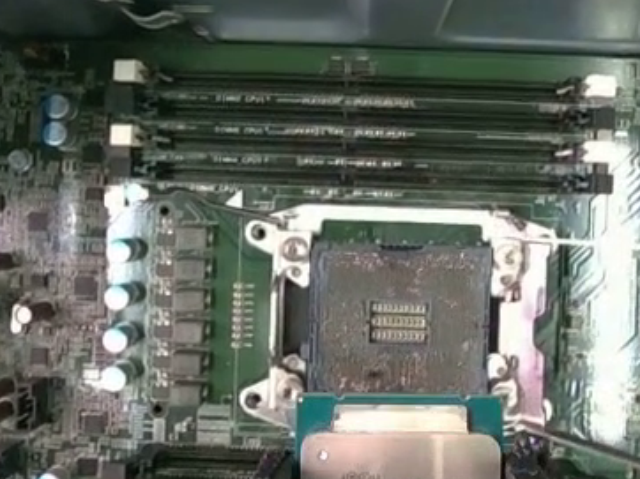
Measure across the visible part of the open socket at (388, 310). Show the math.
Actual span ~ 6.2 cm
Opposite edges: (309, 306), (498, 317)
Apparent span = sqrt((498 - 309)**2 + (317 - 306)**2) = 189 px
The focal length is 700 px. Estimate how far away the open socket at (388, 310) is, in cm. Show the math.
Depth = focal length * actual span / apparent span = 700 * 6.2 / 189 = 23.0 cm
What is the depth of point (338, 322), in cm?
23.1
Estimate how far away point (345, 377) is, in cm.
23.1
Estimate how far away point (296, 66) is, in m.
0.235
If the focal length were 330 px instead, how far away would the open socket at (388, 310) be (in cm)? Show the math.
Depth = focal length * actual span / apparent span = 330 * 6.2 / 189 = 10.8 cm
